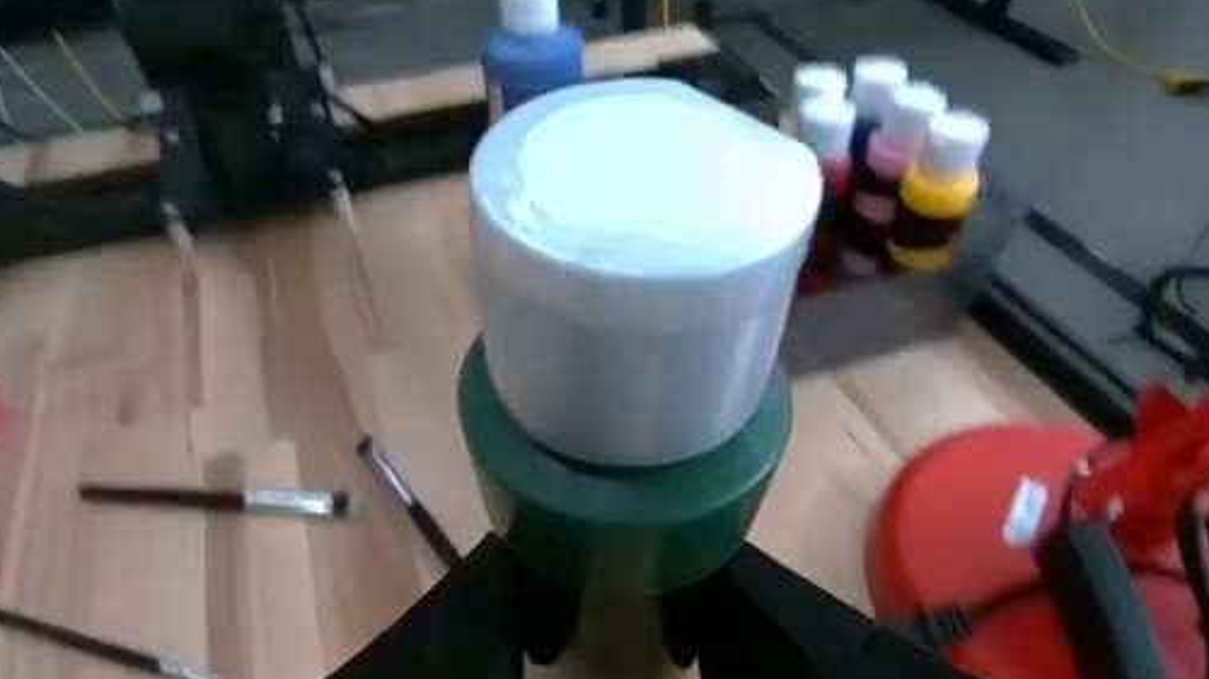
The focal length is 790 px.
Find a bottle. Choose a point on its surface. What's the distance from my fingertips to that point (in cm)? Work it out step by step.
Where the fingertips would meet: at (619, 557), depth ~ 10.9 cm
Bottle: at (535, 49), depth ~ 37.0 cm
Ahead = object depth - fingertip depth = 37.0 - 10.9 = 26.1 cm
Right of the fingertips ~ -1.4 cm
Down from the fingertips ~ -19.6 cm
Distance = sqrt(ahead**2 + right**2 + down**2) = sqrt(26.1**2 + (-1.4)**2 + (-19.6)**2) = 32.7 cm
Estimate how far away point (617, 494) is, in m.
0.067
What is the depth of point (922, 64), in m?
2.595
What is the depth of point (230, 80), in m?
0.481
